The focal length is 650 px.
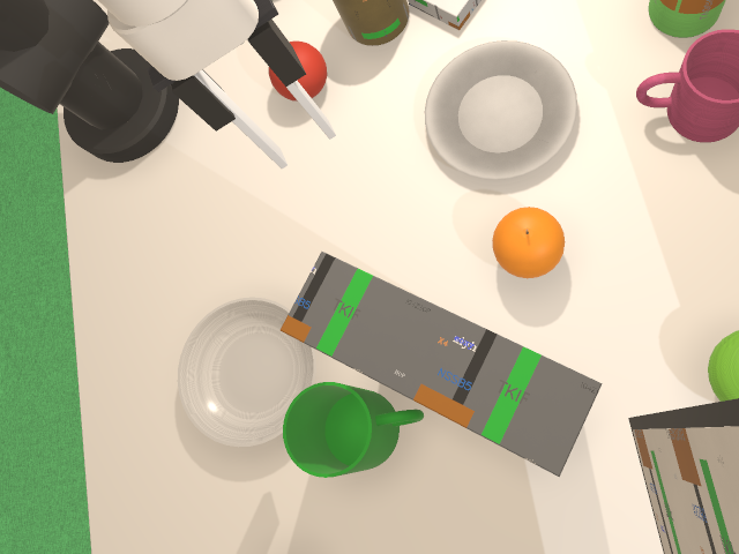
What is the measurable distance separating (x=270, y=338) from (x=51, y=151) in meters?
1.407

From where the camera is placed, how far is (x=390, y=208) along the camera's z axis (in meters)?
0.724

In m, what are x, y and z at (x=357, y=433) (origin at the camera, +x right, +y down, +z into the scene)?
(-0.012, 0.161, 0.672)

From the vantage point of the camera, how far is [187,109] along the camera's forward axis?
32.46 inches

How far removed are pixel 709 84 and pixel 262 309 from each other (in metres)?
0.528

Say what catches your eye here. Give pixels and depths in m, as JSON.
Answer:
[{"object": "box", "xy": [443, 361], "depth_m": 0.393}, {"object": "mug", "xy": [715, 76], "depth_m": 0.656}, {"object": "plate", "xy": [500, 110], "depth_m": 0.712}]

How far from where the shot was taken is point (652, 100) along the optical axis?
64.6cm

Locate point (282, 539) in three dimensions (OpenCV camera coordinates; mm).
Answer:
(-88, 268, 671)

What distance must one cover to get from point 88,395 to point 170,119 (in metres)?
0.340

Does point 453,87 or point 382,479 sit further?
point 453,87

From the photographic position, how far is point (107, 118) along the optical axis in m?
0.781

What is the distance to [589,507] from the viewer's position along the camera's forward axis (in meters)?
0.602

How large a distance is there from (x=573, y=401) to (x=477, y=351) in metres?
0.062

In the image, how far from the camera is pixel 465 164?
0.698 metres

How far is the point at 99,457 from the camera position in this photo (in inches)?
29.37

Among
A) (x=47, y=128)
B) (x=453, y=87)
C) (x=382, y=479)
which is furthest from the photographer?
(x=47, y=128)

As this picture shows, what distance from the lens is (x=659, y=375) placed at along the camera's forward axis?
2.005 ft

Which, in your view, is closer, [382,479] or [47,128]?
[382,479]
